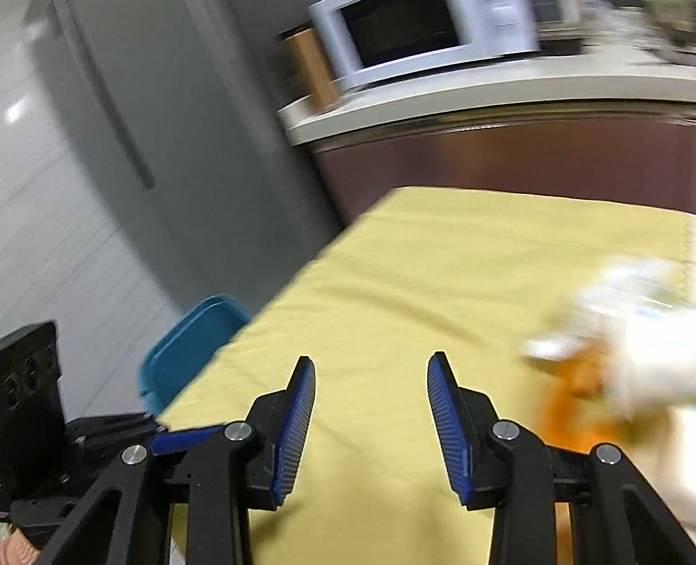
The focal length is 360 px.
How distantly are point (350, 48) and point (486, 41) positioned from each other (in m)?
0.326

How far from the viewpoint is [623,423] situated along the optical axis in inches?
5.52

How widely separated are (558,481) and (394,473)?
0.477ft

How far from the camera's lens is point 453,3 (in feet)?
1.755

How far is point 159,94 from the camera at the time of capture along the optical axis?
2.139 ft

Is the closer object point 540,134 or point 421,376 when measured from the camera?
point 421,376

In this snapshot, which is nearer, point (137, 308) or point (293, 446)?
point (293, 446)

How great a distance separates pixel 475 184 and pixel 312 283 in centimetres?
41.9

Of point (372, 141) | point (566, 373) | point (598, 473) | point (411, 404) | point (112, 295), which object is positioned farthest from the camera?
point (112, 295)

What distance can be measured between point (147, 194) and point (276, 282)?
1.681ft

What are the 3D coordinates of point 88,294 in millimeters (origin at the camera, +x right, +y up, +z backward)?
(-1042, -52, -1135)

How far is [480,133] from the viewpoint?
0.545 metres

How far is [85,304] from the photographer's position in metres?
1.124

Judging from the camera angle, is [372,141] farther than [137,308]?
No

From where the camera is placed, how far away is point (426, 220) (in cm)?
37.7

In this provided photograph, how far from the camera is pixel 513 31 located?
0.536 metres

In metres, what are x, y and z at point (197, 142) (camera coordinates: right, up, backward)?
(-0.350, 0.317, -0.711)

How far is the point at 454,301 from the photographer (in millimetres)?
275

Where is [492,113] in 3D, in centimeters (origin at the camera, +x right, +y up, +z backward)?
(24.2, 28.9, -51.3)

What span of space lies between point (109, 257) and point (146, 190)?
48.2 cm

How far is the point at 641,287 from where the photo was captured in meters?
0.152

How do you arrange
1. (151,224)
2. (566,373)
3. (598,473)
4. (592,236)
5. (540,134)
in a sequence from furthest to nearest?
1. (151,224)
2. (540,134)
3. (592,236)
4. (566,373)
5. (598,473)

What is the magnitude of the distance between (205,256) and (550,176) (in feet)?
3.119
